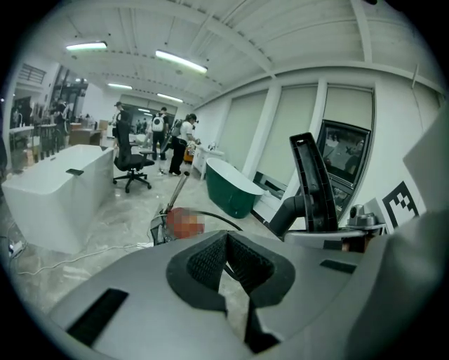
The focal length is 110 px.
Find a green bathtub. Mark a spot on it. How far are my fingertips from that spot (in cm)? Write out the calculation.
Where the fingertips would meet: pixel (233, 227), depth ~ 11.0 cm
Green bathtub: pixel (235, 188), depth ~ 147.3 cm
Forward = object depth - fingertip depth = 147.3 - 11.0 = 136.3 cm
Right of the fingertips ~ 11.6 cm
Down from the fingertips ~ 9.5 cm
Total distance = sqrt(forward**2 + right**2 + down**2) = sqrt(136.3**2 + 11.6**2 + 9.5**2) = 137.1 cm
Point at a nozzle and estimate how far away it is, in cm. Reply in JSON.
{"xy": [314, 185], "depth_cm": 13.7}
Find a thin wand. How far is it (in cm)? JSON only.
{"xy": [175, 192], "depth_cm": 57.4}
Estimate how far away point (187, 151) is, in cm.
351.9
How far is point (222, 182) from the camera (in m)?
1.61
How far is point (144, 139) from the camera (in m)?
4.38
